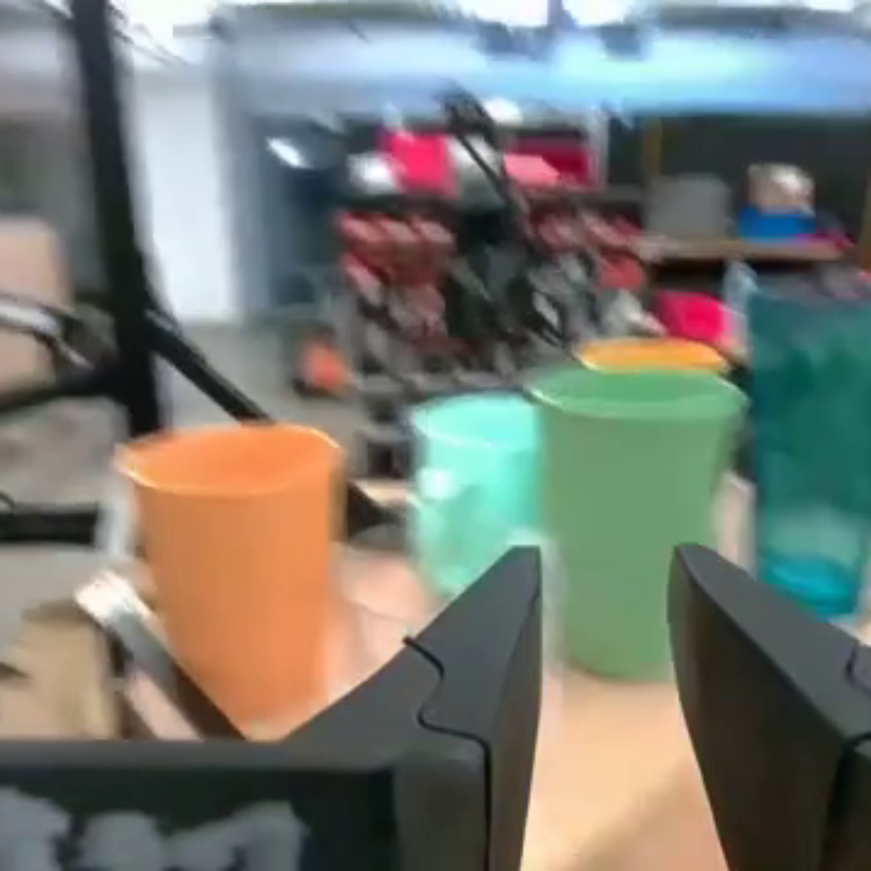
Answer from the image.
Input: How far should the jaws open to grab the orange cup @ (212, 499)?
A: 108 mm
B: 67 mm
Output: B: 67 mm
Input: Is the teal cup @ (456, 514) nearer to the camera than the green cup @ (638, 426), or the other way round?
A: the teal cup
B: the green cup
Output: B: the green cup
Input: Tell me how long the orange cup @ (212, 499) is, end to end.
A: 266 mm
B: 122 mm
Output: B: 122 mm
